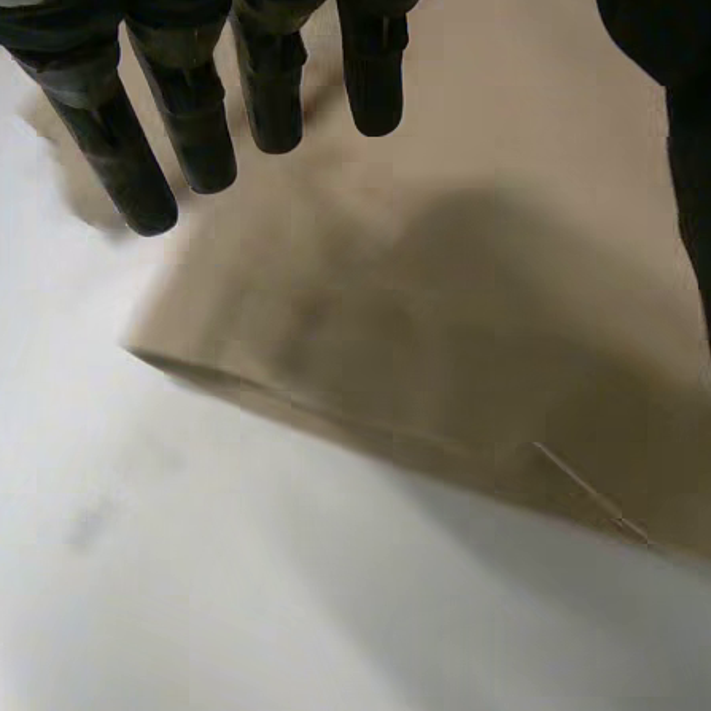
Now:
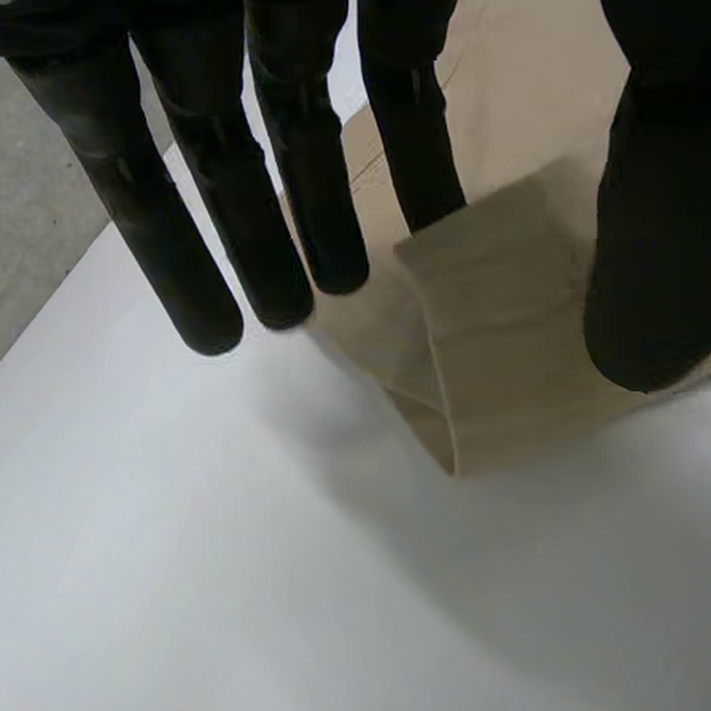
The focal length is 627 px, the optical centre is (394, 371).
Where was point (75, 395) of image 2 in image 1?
out of view
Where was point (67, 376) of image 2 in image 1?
out of view
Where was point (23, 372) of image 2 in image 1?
out of view
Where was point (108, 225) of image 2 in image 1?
out of view
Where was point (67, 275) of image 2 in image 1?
out of view
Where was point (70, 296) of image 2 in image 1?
out of view
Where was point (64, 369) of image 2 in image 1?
out of view
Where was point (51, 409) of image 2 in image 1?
out of view
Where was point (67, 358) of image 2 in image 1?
out of view
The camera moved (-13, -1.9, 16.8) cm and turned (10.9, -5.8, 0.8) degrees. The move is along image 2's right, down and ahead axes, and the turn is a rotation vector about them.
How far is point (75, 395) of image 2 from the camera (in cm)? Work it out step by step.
Match in image 1: out of view, so can't triangulate
Depth ≈ 41.3 cm
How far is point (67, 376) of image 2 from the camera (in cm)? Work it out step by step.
Match in image 1: out of view, so can't triangulate
Depth ≈ 43.4 cm
